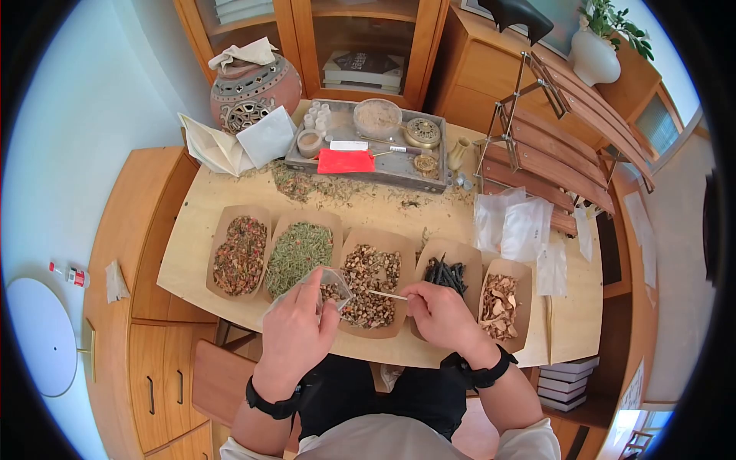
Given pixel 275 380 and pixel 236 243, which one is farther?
pixel 236 243

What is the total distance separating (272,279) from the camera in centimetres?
35.8

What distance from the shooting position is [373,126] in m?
0.442

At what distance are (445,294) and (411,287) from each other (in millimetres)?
59

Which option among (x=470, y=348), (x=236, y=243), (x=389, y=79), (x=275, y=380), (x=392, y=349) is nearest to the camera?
(x=275, y=380)

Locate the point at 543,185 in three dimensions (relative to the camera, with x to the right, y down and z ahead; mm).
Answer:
(425, -100, 426)

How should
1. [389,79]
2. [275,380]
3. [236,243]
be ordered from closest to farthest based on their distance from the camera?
[275,380]
[236,243]
[389,79]

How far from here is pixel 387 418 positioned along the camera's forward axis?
1.164 feet

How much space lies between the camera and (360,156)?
422mm

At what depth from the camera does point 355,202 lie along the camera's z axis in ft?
1.434

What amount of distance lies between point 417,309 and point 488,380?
0.145 meters

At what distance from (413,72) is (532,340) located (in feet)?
2.411

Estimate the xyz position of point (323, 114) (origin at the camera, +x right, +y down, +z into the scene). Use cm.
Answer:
(-7.8, -23.1, 44.0)

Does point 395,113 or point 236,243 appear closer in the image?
point 236,243

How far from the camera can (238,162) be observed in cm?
40.0

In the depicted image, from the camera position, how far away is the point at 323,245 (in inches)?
15.62

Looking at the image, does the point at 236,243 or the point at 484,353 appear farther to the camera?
the point at 236,243

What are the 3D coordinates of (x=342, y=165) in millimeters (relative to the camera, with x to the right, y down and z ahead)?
(-34, -109, 398)

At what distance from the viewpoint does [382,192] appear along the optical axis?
0.445 m

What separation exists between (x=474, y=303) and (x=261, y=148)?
48.8 centimetres

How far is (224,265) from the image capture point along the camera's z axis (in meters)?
0.366

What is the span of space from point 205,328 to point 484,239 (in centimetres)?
111.9

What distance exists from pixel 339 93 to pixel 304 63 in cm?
15.8
